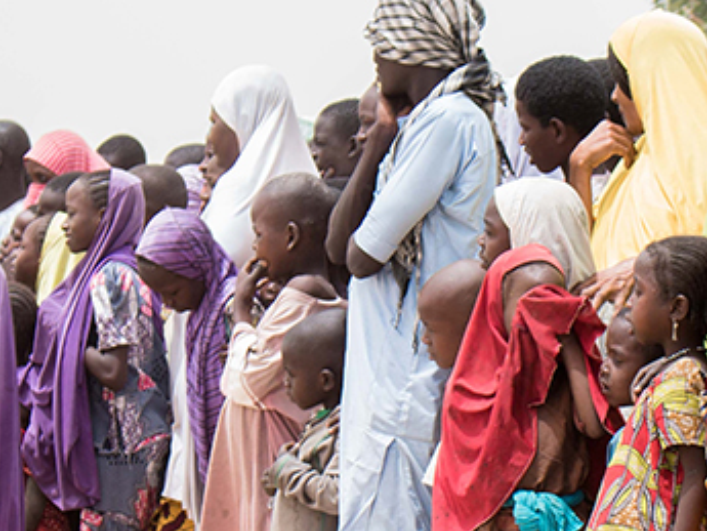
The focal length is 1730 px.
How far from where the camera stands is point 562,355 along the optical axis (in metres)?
5.29

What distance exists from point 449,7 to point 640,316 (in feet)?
5.50

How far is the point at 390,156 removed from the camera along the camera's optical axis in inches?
233

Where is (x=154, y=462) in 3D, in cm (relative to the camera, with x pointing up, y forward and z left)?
(-80, 696, 81)

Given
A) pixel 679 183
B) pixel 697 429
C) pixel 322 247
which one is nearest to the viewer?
pixel 697 429

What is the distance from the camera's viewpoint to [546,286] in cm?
522

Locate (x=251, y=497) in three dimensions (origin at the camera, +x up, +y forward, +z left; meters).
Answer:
(-0.86, 6.37, 0.38)

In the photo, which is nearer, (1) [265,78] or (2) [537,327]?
(2) [537,327]

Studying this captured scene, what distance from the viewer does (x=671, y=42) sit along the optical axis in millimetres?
5709

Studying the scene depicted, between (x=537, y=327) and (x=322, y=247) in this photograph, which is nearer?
(x=537, y=327)

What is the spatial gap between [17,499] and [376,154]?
6.94ft

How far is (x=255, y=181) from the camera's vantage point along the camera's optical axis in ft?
24.1

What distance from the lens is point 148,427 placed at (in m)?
6.98

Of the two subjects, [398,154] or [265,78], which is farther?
[265,78]

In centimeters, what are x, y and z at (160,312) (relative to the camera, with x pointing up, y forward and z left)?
(-20, 720, 81)

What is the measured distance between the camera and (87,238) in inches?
289

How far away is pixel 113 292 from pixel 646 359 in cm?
275

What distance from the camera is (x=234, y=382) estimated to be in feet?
21.1

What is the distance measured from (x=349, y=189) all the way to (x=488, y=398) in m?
1.05

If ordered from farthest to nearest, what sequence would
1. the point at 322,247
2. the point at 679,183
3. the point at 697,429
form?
the point at 322,247
the point at 679,183
the point at 697,429

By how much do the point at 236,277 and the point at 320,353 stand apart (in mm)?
855

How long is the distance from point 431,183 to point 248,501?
1443mm

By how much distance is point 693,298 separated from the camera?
15.9ft
